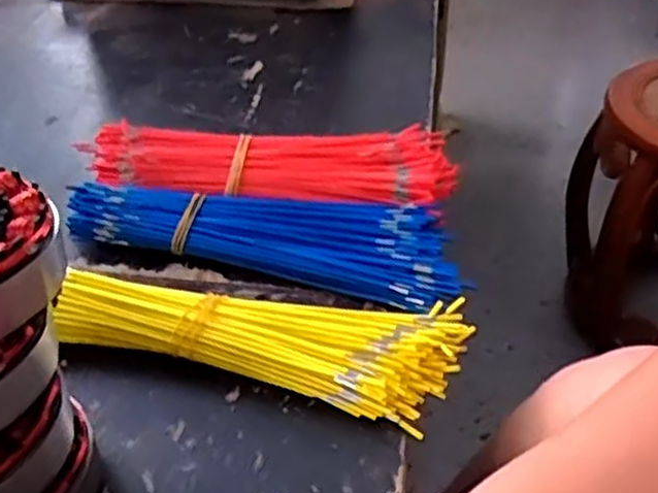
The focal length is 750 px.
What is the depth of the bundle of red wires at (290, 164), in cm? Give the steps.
Endpoints: (91, 161), (456, 166)
Actual size ≈ 26.5 cm
Size in the image = √((456 − 91)² + (166 − 161)²) = 365 px
Depth = focal length × actual size ÷ size in the image = 750 × 26.5 ÷ 365 = 54.5 cm
